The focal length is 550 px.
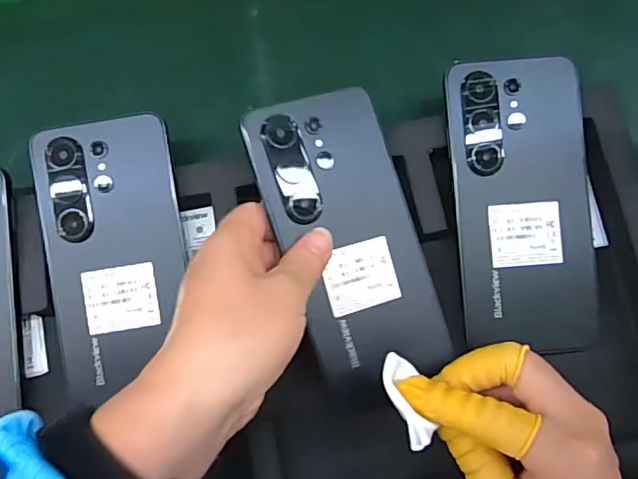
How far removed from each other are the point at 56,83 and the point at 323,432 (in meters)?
0.295

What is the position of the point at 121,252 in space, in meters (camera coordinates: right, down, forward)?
(-0.112, 0.007, 0.315)

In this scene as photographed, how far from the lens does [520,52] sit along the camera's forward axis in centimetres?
37.6

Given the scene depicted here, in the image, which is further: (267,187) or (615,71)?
(615,71)

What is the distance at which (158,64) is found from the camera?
38.3 centimetres

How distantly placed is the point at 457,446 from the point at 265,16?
0.302 m

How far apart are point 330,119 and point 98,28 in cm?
20.2

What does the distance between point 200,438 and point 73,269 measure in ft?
0.480

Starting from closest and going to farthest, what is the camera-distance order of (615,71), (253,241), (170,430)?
1. (170,430)
2. (253,241)
3. (615,71)

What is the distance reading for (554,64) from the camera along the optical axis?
1.043 feet

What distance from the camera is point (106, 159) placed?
1.040 feet

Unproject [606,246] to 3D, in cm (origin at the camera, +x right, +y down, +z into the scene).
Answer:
(17.6, 0.4, 33.1)

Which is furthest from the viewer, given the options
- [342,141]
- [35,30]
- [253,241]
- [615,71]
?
[35,30]

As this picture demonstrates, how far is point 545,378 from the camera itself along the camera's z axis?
23.8 centimetres

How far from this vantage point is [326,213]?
0.976 feet

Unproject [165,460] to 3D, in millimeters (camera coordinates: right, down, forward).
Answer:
(-58, 84, 209)

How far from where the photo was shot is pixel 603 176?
1.062 feet

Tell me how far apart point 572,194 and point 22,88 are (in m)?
0.367

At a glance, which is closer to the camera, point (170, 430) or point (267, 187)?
point (170, 430)

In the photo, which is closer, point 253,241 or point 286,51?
point 253,241

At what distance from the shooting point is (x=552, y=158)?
316mm

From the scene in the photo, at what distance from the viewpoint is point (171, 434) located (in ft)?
0.683

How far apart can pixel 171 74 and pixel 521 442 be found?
1.019 feet
